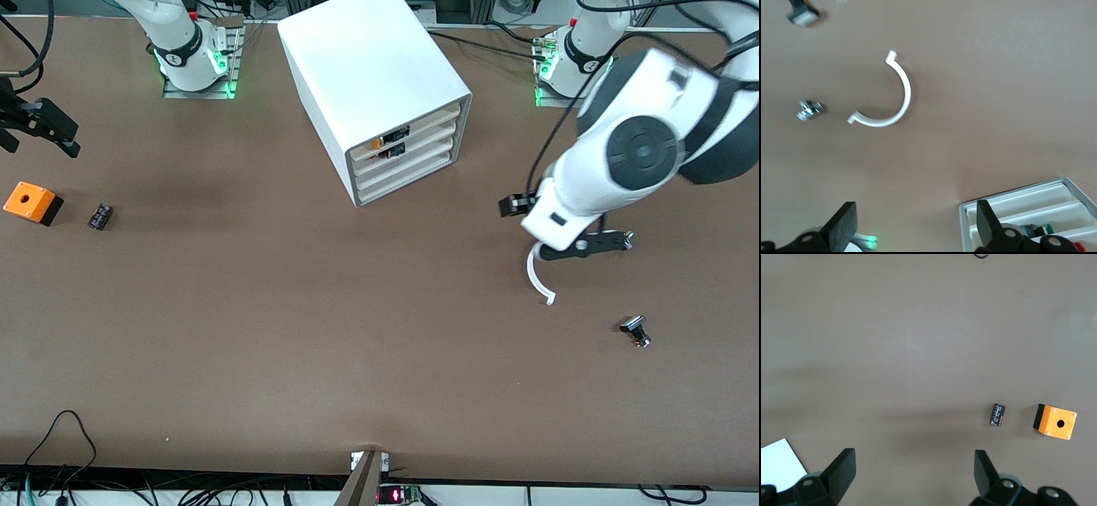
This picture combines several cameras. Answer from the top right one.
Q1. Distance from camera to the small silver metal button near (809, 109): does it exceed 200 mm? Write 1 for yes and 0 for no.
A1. 1

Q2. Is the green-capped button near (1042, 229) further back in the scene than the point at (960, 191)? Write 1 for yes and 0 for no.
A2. 0

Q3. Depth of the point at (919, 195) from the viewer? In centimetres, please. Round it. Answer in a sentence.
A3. Relative to the camera, the point at (919, 195) sits at a depth of 56 cm.

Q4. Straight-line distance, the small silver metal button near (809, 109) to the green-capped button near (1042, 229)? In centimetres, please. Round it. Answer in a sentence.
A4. The green-capped button near (1042, 229) lies at a distance from the small silver metal button near (809, 109) of about 60 cm.

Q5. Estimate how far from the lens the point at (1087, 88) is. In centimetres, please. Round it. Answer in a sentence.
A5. Along the camera's viewing axis, the point at (1087, 88) is 43 cm out.

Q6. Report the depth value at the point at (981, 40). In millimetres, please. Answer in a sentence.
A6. Measured from the camera, the point at (981, 40) is 409 mm away.

